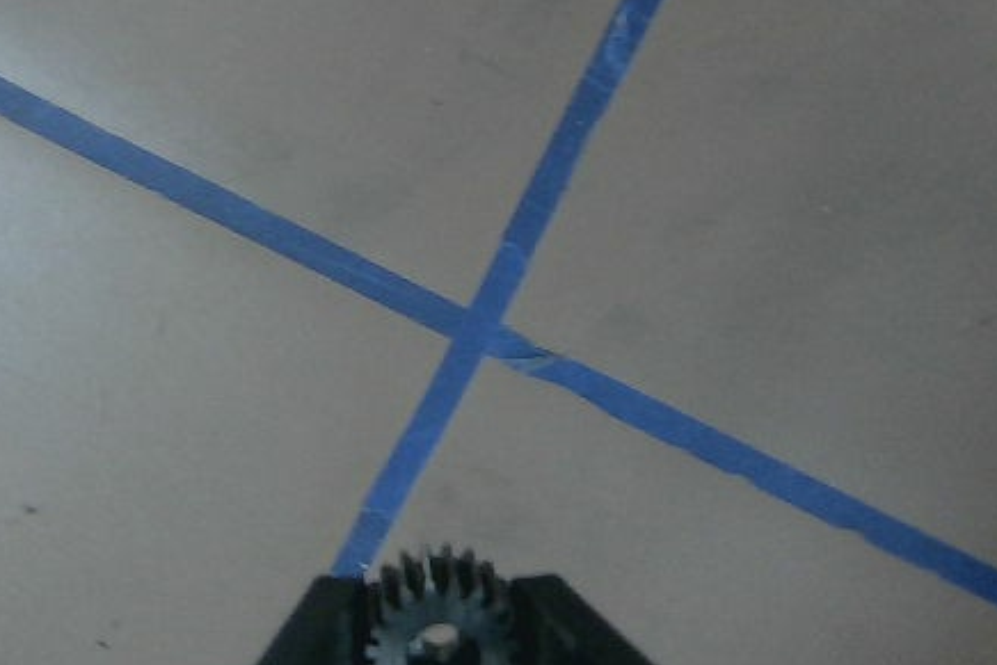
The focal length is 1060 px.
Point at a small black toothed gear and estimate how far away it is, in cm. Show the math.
Pixel: (440, 650)
Edges: (370, 639), (510, 632)
Size in the image = sqrt((510 - 370)^2 + (639 - 632)^2) = 140 px
Real size: about 1.8 cm
Distance from the camera = focal length * real size / size in the image = 1060 * 1.8 / 140 = 13.6 cm
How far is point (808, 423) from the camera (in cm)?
30.3
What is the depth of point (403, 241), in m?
0.303
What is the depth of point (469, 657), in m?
0.142
